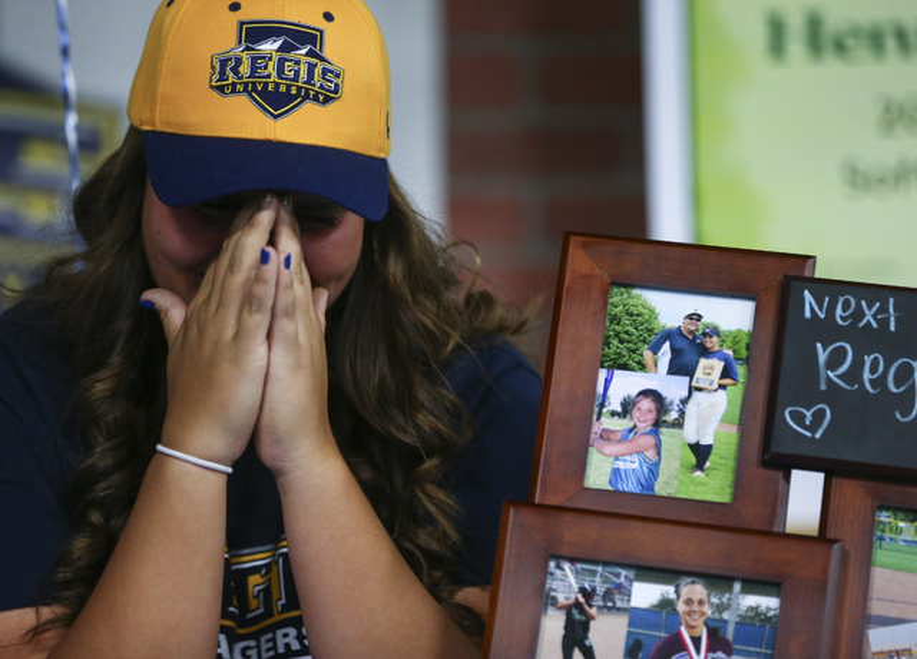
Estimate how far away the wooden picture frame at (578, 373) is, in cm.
221.5
